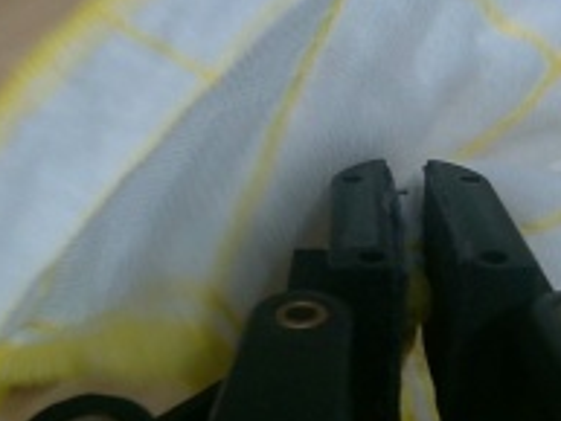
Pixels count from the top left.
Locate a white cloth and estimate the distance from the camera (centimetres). (542,33), 14.3 centimeters
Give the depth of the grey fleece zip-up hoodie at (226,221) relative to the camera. I can't spot any grey fleece zip-up hoodie.
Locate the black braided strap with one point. I can't spot any black braided strap.
